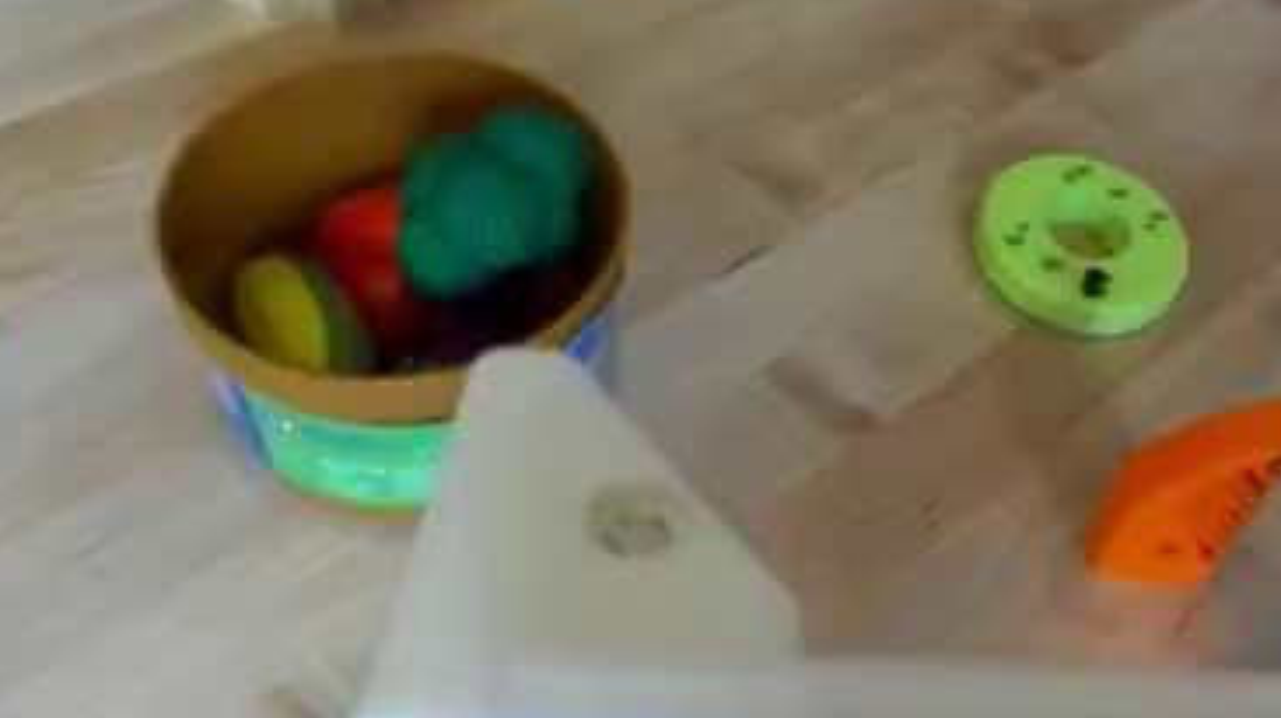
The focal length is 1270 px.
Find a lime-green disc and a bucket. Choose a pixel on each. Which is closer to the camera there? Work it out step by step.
Lime-green disc: pixel (1079, 239), depth ≈ 54.5 cm
Bucket: pixel (327, 131), depth ≈ 43.4 cm
Depths: 43.4 < 54.5
Answer: bucket
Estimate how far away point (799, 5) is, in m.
0.642
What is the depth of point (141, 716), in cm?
37.0
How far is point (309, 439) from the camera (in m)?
0.367
